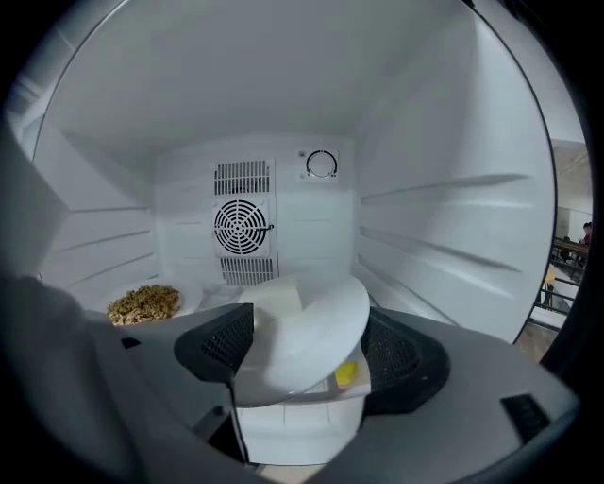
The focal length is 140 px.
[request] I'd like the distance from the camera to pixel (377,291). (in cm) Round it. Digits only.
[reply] 15
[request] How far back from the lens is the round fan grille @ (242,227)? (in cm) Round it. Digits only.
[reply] 19
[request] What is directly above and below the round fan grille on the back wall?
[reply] There is a slotted rectangular vent above it and another one below it.
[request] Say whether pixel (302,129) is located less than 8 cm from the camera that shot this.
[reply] no
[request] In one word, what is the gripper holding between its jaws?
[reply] Plate
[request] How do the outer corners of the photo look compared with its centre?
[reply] The corners are black, while the centre is clearly visible in a round, wide-angle view.
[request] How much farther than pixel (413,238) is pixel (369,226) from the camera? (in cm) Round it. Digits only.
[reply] 7
